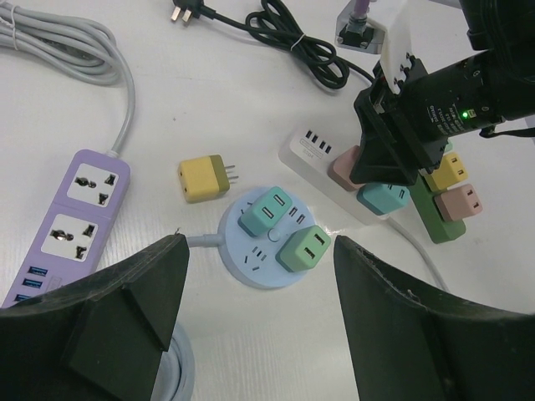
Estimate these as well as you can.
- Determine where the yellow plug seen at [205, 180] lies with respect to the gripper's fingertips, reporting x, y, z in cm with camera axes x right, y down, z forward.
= [-6.3, -4.0, 18.6]
